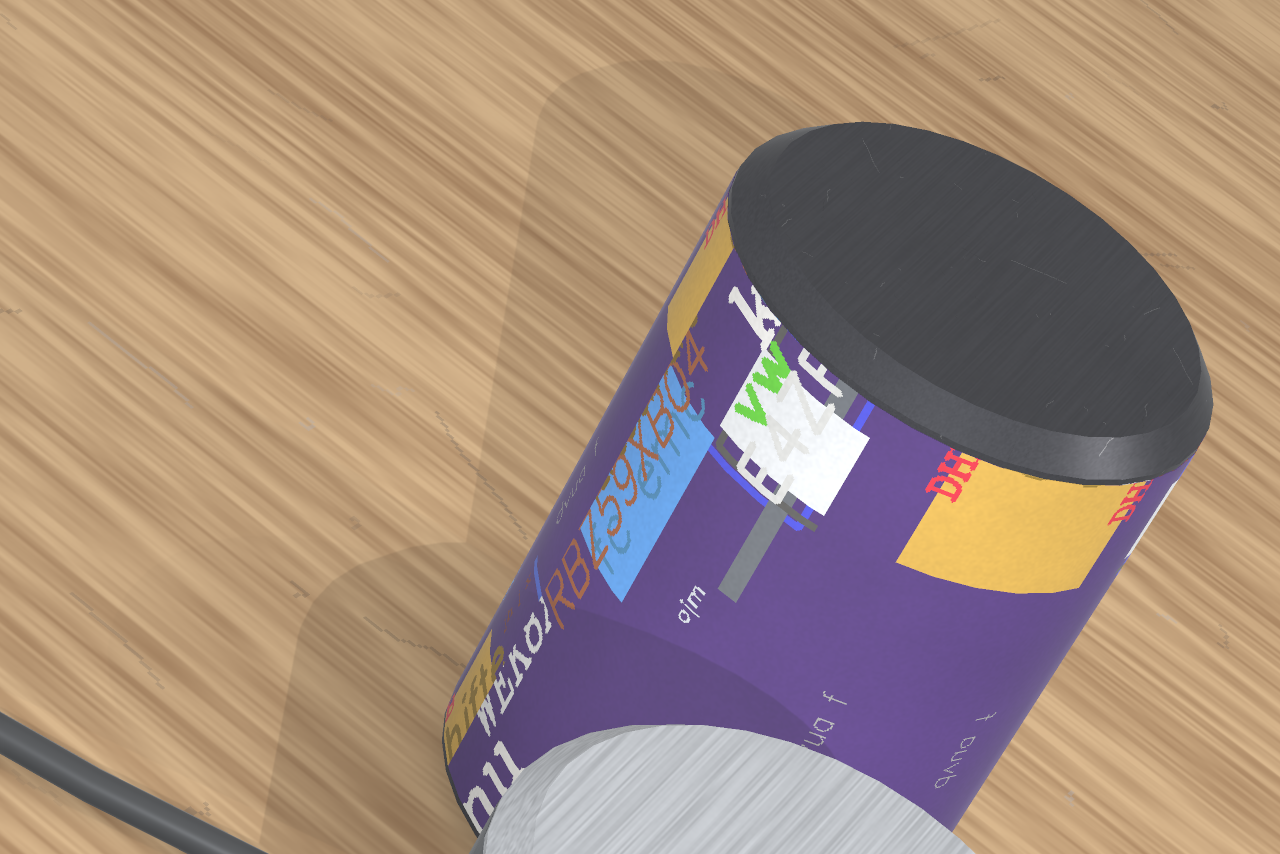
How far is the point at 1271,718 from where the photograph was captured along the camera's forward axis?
797 mm

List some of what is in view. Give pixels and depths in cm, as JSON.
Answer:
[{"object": "can", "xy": [850, 475], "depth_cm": 62.2}]

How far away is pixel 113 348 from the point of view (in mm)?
738

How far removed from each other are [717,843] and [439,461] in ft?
0.775

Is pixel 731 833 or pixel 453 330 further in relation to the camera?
pixel 453 330

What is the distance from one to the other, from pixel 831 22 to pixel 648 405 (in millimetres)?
287

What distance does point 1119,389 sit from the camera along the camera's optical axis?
25.01 inches

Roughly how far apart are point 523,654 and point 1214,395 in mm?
241

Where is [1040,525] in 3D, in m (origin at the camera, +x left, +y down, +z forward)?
(-0.053, 0.013, 0.625)

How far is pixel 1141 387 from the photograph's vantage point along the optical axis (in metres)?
0.638

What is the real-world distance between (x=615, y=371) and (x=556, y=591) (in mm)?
135

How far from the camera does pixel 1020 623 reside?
63.9 centimetres

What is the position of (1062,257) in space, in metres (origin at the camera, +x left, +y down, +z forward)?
(-0.059, -0.024, 0.656)

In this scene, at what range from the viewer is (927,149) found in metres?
0.664

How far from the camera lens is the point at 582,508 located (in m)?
0.660

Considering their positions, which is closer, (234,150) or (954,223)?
(954,223)

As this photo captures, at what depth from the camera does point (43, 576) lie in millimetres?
687

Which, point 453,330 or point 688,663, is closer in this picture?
point 688,663
